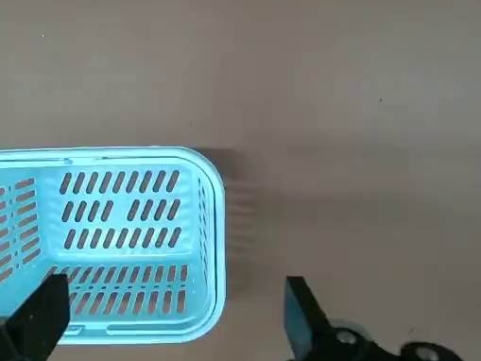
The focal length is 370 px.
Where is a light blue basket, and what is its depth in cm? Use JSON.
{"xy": [126, 221], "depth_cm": 60.4}
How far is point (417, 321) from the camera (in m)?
0.618
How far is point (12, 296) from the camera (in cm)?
49.9
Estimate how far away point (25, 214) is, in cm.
55.4
